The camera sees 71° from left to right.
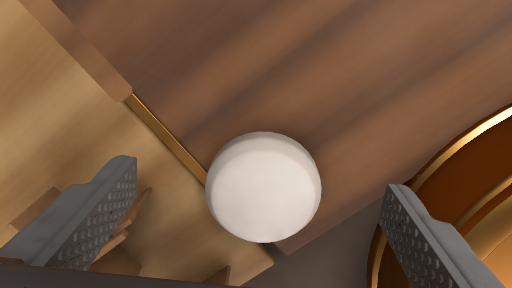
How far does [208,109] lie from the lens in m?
0.208

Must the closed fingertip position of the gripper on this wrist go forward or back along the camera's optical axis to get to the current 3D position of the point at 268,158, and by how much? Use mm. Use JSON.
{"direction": "forward", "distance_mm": 34}

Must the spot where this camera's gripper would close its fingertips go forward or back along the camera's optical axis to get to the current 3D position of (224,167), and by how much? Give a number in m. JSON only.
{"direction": "forward", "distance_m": 0.038}

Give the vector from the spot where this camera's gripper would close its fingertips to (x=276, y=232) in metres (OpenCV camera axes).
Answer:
(0.010, 0.032, 0.050)

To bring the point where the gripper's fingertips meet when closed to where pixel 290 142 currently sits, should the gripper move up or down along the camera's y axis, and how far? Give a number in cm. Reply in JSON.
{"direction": "up", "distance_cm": 2.1}

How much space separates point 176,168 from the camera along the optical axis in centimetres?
22.3

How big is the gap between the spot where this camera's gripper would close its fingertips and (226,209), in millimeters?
52

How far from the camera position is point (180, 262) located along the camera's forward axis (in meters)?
0.248

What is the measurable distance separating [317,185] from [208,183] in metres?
0.063

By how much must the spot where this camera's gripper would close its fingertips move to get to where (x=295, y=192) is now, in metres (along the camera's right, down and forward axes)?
(0.020, 0.007, 0.040)

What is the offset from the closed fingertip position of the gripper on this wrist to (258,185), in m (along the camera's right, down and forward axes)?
(-0.001, 0.003, 0.039)

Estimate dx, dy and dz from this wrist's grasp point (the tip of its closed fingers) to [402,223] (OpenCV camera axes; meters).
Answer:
(0.055, 0.010, -0.022)

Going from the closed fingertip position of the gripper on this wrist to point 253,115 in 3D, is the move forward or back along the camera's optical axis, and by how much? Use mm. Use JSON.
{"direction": "forward", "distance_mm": 46}

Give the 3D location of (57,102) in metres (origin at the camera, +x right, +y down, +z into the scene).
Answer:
(-0.116, -0.024, 0.209)

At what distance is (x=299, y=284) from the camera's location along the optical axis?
0.857 ft

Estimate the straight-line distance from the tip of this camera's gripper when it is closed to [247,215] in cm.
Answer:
5.1

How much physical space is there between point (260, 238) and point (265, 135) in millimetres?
62

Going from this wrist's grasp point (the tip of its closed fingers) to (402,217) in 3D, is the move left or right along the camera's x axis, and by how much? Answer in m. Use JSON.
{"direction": "right", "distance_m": 0.055}

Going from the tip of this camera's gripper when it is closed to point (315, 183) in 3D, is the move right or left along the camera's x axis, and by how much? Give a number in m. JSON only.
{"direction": "right", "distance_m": 0.032}
